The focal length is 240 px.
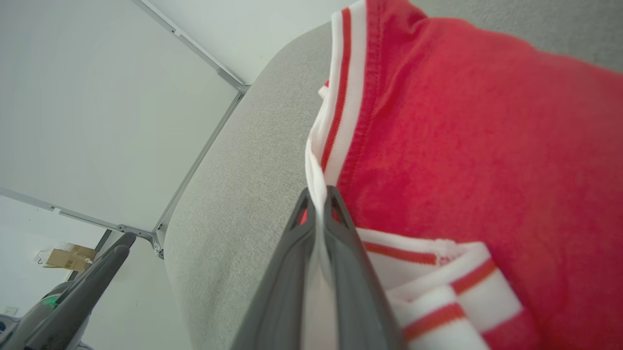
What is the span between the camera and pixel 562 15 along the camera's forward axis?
0.12 metres
